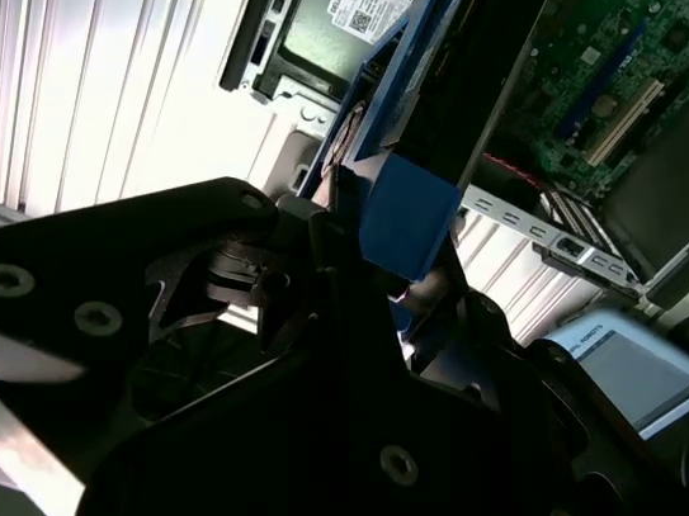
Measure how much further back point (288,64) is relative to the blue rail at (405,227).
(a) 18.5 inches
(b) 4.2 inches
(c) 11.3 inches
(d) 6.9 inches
d

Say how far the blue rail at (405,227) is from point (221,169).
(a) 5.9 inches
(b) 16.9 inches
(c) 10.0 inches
b

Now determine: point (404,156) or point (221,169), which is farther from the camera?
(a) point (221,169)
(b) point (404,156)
a

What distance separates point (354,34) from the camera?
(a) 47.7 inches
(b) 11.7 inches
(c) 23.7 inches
b

